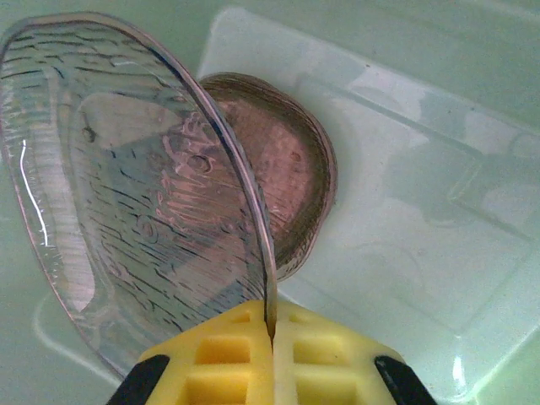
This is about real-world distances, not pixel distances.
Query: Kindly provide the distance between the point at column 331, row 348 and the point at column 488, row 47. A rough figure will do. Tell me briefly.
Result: Close to 21 centimetres.
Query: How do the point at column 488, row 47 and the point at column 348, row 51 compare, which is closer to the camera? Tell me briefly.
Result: The point at column 488, row 47 is nearer.
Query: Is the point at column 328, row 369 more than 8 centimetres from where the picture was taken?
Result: no
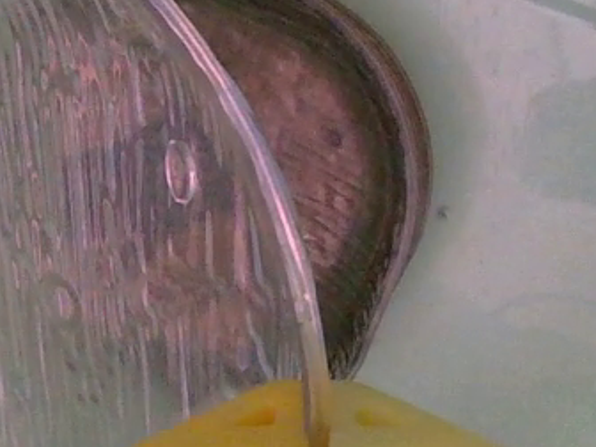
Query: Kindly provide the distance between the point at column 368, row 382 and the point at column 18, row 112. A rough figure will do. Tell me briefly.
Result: Close to 17 centimetres.
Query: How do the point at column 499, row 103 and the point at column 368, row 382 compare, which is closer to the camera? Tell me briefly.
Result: The point at column 499, row 103 is nearer.
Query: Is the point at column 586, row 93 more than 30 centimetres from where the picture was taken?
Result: no
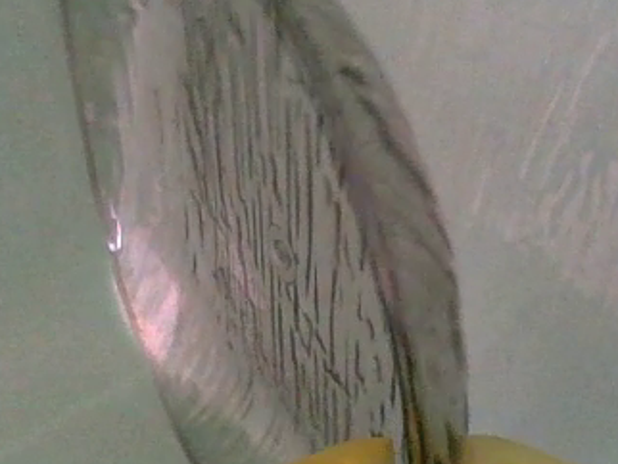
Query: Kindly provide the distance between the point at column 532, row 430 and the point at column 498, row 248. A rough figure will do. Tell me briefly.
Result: Close to 4 centimetres.
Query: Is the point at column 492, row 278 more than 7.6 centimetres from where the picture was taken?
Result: yes
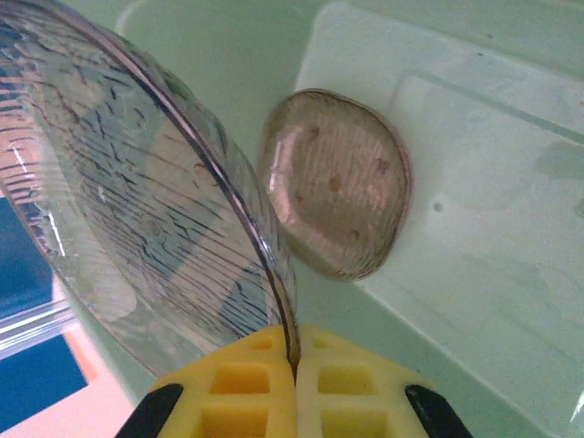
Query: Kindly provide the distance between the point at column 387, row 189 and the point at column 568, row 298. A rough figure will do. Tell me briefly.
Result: Close to 13 centimetres.
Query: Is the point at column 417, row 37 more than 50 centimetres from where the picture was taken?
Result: no
